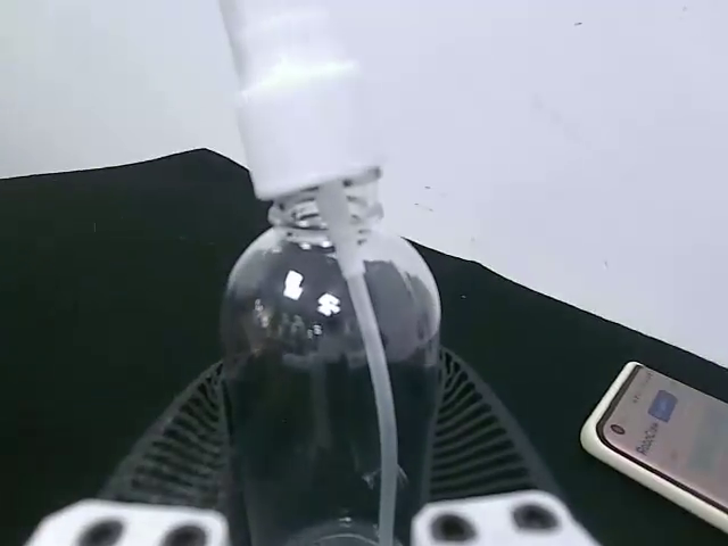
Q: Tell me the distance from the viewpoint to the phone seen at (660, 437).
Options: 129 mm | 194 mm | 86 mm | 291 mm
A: 194 mm
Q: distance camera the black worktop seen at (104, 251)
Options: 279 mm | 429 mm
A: 279 mm
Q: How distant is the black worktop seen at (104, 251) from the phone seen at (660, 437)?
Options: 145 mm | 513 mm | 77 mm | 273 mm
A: 273 mm
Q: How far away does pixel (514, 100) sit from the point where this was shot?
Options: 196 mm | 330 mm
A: 330 mm
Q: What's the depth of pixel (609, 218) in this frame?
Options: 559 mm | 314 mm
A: 314 mm
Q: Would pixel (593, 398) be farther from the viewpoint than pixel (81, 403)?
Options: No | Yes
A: Yes
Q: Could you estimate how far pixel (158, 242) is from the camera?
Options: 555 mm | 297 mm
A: 297 mm
